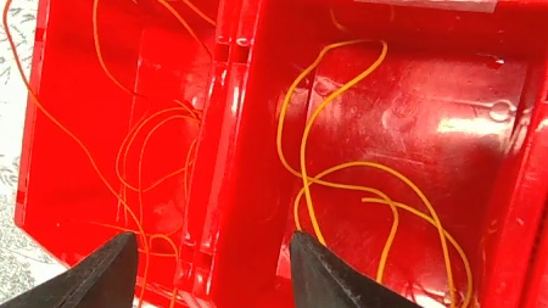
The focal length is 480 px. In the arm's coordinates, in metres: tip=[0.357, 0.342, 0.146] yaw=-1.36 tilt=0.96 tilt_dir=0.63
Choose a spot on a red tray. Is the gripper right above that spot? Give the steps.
Red tray: at (464, 107)
Where the gripper would land: (331, 214)
Gap right in the image ≈ 0.063 m
Gap up in the image ≈ 0.053 m
Image right, in the arm's axes = (cos(yaw), sin(yaw)) = (cos(-1.36), sin(-1.36)) = (0.209, -0.978)
Image up, in the arm's axes = (-sin(yaw), cos(yaw)) = (0.978, 0.209)
Move = gap right × image right + gap up × image up = 0.063 × (0.209, -0.978) + 0.053 × (0.978, 0.209) = (0.065, -0.051) m
New position = tip + move = (0.357, 0.342) + (0.065, -0.051) = (0.422, 0.291) m
Distance to move = √(0.065² + (-0.051)²) = 0.083 m
Lined up (within 0.02 m)? 0.083 ≥ 0.02, so no
